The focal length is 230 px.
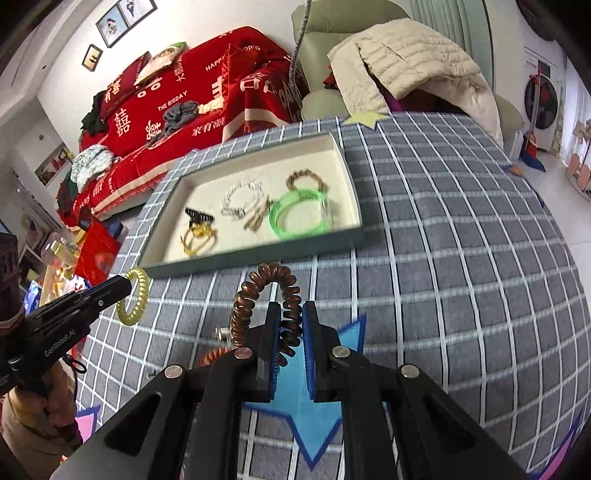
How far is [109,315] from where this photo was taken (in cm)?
27.9

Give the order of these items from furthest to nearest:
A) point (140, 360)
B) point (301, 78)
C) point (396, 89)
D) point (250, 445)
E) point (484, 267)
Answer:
point (301, 78) > point (396, 89) > point (140, 360) > point (484, 267) > point (250, 445)

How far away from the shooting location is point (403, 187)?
259 mm

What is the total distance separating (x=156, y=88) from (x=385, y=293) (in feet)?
6.70

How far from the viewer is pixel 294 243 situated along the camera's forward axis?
0.719 ft

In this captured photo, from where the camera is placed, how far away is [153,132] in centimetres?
143.8

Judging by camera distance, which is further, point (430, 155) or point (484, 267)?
point (430, 155)

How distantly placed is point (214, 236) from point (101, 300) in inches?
6.98

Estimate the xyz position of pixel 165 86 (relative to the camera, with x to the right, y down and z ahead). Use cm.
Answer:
(-96.1, -129.0, 121.2)

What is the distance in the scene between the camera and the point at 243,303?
117mm

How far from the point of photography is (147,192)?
1.35 m

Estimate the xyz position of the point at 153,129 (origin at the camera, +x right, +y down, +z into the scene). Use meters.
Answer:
(-1.112, -1.014, 1.423)

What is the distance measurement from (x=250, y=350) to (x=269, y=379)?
14 millimetres

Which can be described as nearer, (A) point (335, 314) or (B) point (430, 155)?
(A) point (335, 314)

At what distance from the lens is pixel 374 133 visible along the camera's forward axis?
1.155 ft

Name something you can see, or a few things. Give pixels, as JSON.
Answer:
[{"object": "brown coil hair tie", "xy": [290, 314]}]

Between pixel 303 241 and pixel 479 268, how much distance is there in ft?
0.61

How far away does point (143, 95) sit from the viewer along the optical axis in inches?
49.29
